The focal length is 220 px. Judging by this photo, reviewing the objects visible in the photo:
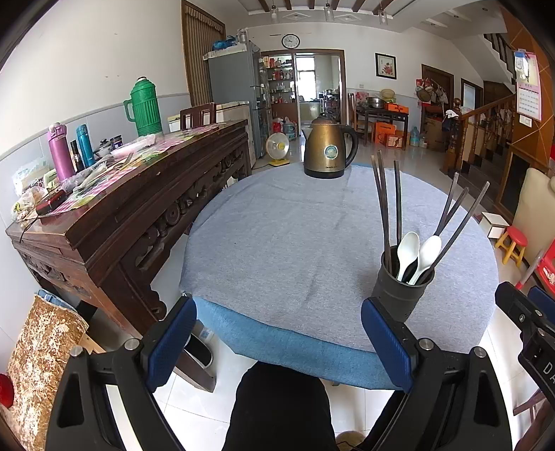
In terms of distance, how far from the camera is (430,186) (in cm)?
69.7

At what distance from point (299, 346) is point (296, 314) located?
56 millimetres

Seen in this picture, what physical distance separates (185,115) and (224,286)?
1570 mm

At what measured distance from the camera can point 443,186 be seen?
216.5 centimetres

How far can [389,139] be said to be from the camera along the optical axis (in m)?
3.616

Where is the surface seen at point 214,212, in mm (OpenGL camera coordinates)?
(-185, 39, -618)

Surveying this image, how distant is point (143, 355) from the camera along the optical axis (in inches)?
2.36

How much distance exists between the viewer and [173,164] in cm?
48.0

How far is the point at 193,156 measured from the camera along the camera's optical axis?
1.915ft

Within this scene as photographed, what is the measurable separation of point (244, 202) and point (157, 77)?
1960mm

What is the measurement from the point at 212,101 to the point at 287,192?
282.1cm

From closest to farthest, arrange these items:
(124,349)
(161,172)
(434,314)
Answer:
(124,349)
(434,314)
(161,172)

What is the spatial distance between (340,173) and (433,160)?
3601 millimetres

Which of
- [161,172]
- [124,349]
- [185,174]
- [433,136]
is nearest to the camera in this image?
[124,349]

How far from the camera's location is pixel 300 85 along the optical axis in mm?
4165

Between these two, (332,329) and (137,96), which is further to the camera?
(137,96)

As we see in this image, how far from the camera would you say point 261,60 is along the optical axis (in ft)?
9.875

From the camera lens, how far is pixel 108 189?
1.028 ft

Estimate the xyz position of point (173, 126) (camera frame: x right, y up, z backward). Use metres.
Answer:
(-0.924, 0.895, -1.645)

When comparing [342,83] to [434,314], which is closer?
[434,314]

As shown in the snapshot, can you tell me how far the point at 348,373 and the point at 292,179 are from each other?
663mm

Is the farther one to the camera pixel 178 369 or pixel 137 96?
pixel 137 96

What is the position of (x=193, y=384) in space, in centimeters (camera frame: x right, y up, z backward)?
(-31.1, -58.1, -60.0)
